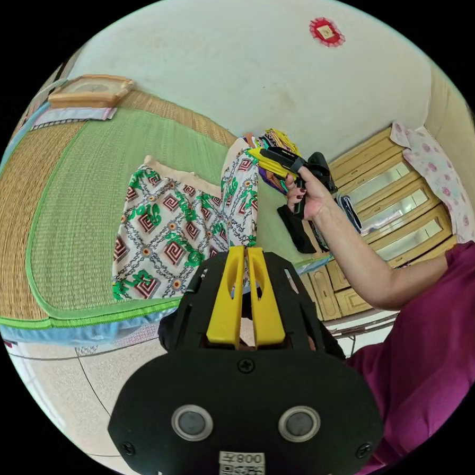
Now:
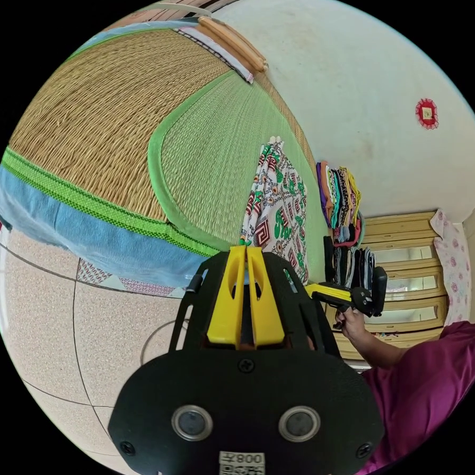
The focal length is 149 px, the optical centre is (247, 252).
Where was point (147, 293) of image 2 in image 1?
[135, 343]
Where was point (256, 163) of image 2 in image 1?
[115, 202]
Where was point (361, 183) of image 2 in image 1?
[297, 134]
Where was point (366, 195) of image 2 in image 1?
[311, 144]
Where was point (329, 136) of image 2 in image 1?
[238, 107]
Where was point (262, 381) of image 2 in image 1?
on the gripper
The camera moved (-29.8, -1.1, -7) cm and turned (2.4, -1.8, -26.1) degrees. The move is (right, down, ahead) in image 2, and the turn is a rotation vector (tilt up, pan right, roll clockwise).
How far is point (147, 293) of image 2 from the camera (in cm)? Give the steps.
In image 1: (135, 343)
Lens distortion: too large to triangulate
Estimated depth ≈ 79.8 cm
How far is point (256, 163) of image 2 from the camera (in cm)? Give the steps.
In image 1: (115, 202)
Lens distortion: too large to triangulate
Estimated depth ≈ 40.1 cm
